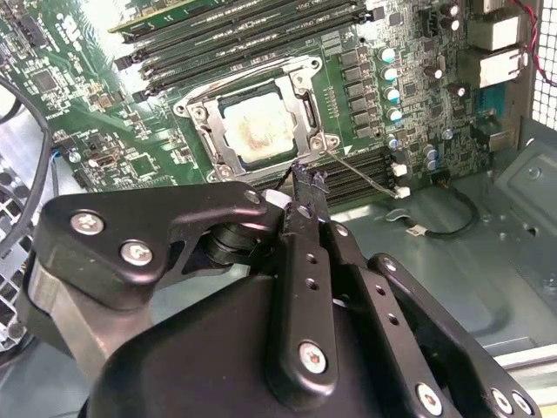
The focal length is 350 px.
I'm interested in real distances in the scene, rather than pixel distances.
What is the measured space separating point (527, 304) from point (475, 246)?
4.8 centimetres

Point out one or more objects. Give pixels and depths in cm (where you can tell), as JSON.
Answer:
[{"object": "cpu cover", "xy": [202, 124], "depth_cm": 23.5}, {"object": "thin wire locking lever", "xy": [364, 175]}]

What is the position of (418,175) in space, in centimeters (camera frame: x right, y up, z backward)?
(11.1, 2.5, -27.0)

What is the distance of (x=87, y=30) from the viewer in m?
0.20

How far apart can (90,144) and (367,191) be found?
0.21 meters

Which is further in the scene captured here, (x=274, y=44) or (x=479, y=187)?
(x=479, y=187)

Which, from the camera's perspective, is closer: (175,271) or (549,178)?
(175,271)

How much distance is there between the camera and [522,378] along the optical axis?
0.16 meters

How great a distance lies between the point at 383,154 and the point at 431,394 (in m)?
0.21

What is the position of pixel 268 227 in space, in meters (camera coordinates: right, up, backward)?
(-0.003, -0.007, -0.116)

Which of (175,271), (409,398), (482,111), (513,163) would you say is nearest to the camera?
(409,398)

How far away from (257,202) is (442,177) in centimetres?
20.8

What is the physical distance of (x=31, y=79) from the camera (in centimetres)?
21.8

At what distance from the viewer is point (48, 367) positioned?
0.802 ft

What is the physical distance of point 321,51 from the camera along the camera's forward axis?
0.22 meters

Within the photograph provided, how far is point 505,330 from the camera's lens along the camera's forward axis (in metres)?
0.17

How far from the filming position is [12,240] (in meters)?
0.20

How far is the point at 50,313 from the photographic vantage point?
71 millimetres
